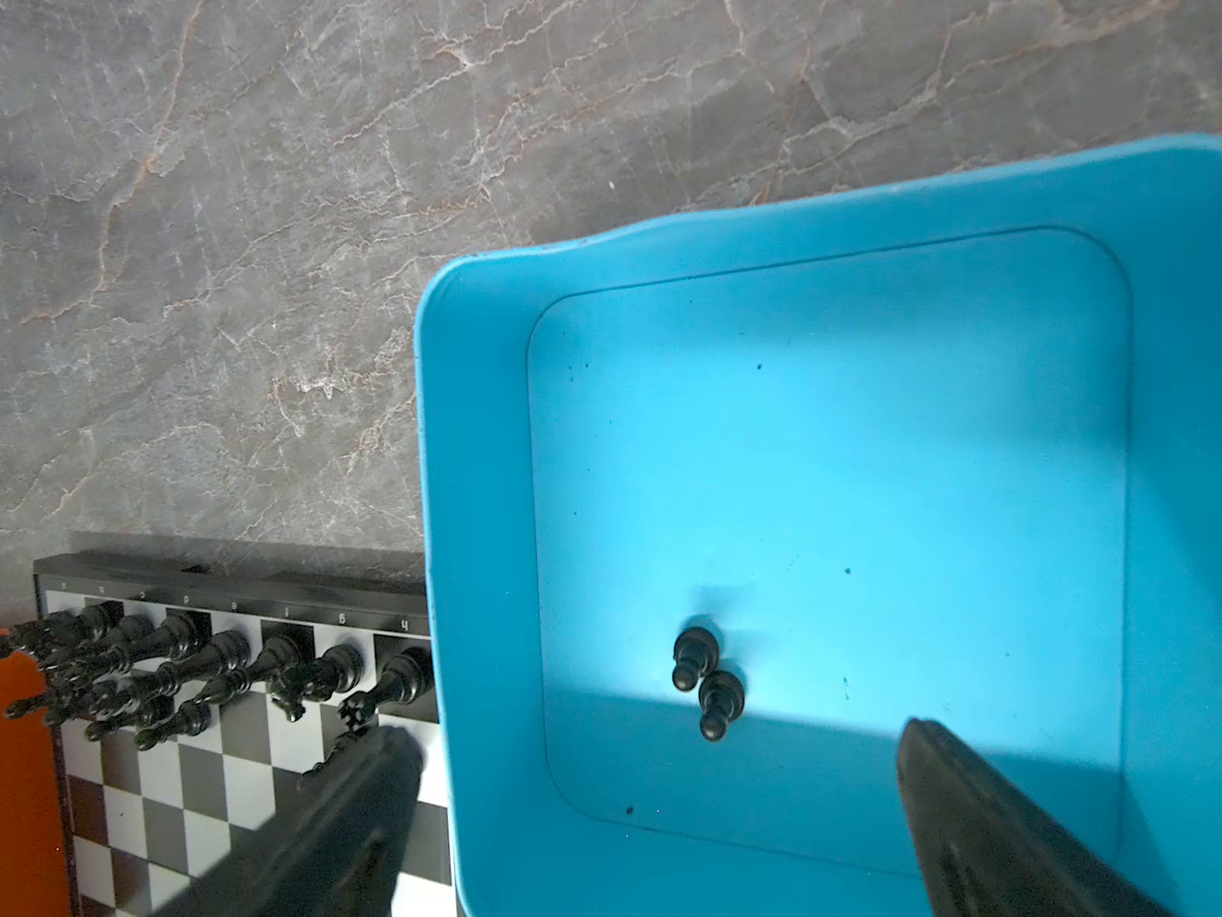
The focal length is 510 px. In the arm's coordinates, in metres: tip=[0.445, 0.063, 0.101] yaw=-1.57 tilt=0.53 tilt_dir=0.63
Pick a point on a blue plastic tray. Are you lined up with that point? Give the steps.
Blue plastic tray: at (913, 431)
Going straight down, the gripper lands at: (731, 602)
Offset right in the picture: about 0.054 m
Offset up in the picture: about 0.055 m
Picture right, in the arm's axes = (cos(yaw), sin(yaw)) = (cos(-1.57), sin(-1.57)) = (0.001, -1.000)
Picture up, in the arm's axes = (-sin(yaw), cos(yaw)) = (1.000, 0.001)
Move = offset right * picture right + offset up * picture up = 0.054 * (0.001, -1.000) + 0.055 * (1.000, 0.001) = (0.055, -0.054) m
New position = tip + move = (0.445, 0.063) + (0.055, -0.054) = (0.500, 0.009) m
Distance to move = sqrt(0.055^2 + (-0.054)^2) = 0.077 m
Lined up (within 0.02 m)? 0.077 >= 0.02, so no
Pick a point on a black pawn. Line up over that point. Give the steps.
Black pawn: at (694, 651)
Going straight down, the gripper lands at: (731, 602)
Offset right in the picture: about -0.011 m
Offset up in the picture: about -0.014 m
Picture right, in the arm's axes = (cos(yaw), sin(yaw)) = (cos(-1.57), sin(-1.57)) = (0.001, -1.000)
Picture up, in the arm's axes = (-sin(yaw), cos(yaw)) = (1.000, 0.001)
Move = offset right * picture right + offset up * picture up = -0.011 * (0.001, -1.000) + (-0.014) * (1.000, 0.001) = (-0.014, 0.011) m
New position = tip + move = (0.445, 0.063) + (-0.014, 0.011) = (0.431, 0.074) m
Distance to move = sqrt((-0.014)^2 + 0.011^2) = 0.018 m
Lined up before moving (within 0.02 m)? 0.018 < 0.02, so yes
